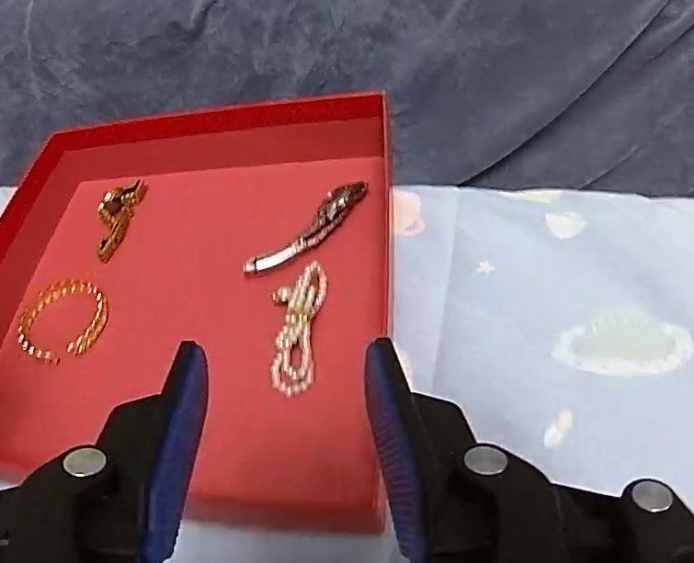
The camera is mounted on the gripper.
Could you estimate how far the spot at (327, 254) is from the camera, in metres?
0.317 metres.
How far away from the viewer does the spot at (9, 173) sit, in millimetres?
983 millimetres.
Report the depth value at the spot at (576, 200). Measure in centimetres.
30.9 centimetres.
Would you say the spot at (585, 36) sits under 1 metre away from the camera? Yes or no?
Yes.
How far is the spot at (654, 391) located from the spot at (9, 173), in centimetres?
114.3 centimetres.
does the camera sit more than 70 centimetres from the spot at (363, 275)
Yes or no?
No.
